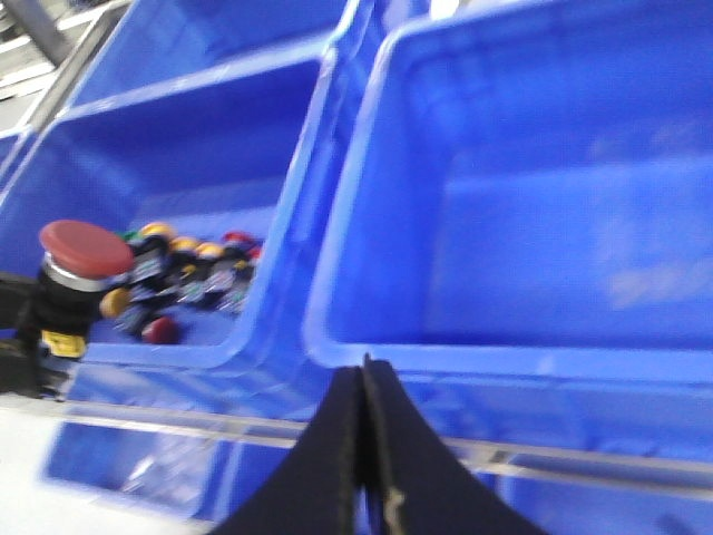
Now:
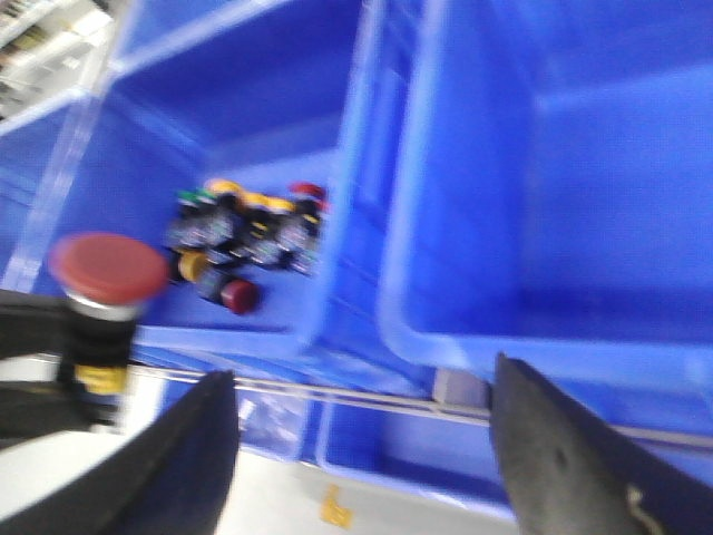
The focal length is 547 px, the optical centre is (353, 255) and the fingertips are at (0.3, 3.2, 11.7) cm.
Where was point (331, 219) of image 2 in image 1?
[267, 251]
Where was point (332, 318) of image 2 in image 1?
[260, 335]
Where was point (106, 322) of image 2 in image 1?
[76, 292]
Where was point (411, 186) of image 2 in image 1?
[339, 226]
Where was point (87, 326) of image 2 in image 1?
[58, 294]
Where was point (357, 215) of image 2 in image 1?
[289, 253]
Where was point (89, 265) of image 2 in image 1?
[70, 242]
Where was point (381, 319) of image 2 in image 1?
[306, 332]
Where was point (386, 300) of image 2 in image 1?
[311, 315]
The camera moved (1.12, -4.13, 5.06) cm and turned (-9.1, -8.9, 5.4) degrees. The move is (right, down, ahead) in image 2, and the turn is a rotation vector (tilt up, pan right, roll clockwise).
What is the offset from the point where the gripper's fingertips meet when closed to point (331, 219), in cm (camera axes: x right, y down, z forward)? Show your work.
Match in image 1: (267, 251)
Lens distortion: small
Without the rotation = (267, 251) rotated by (9.1, 8.9, -5.4) degrees = (348, 168)
Parallax in y = 168 − 219 = -51 px
Pixels from centre = 168 − 255 = -87 px
Depth = (focal length × move down − pixels from centre × move ahead) ÷ parallax = (547 × (-4.13) − (-87) × 5.06) ÷ (-51) = (-2259.11 − (-440.22)) ÷ (-51) = -1818.89 ÷ (-51) = 35.7 cm
Right of the camera = (x − centre x) × depth ÷ focal length = (331 − 353) × 35.7 ÷ 547 = -1.4 cm
Down from the camera = (y − centre y) × depth ÷ focal length = (219 − 255) × 35.7 ÷ 547 = -2.3 cm
From the fingertips = (right, down, depth) − fingertips = (-1.4, -2.3, 35.7) − (0.3, 3.2, 11.7) = (-1.7, -5.5, 24.0) cm
Between the fingers? no
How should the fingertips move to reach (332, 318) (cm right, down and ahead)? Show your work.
Match in image 1: (260, 335)
Lens distortion: small
Without the rotation = (260, 335) rotated by (9.1, 8.9, -5.4) degrees = (350, 251)
Parallax in y = 251 − 318 = -67 px
Pixels from centre = 251 − 255 = -4 px
Depth = (focal length × move down − pixels from centre × move ahead) ÷ parallax = (547 × (-4.13) − (-4) × 5.06) ÷ (-67) = (-2259.11 − (-20.24)) ÷ (-67) = -2238.87 ÷ (-67) = 33.4 cm
Right of the camera = (x − centre x) × depth ÷ focal length = (332 − 353) × 33.4 ÷ 547 = -1.3 cm
Down from the camera = (y − centre y) × depth ÷ focal length = (318 − 255) × 33.4 ÷ 547 = 3.8 cm
From the fingertips = (right, down, depth) − fingertips = (-1.3, 3.8, 33.4) − (0.3, 3.2, 11.7) = (-1.6, 0.6, 21.7) cm
Between the fingers? no
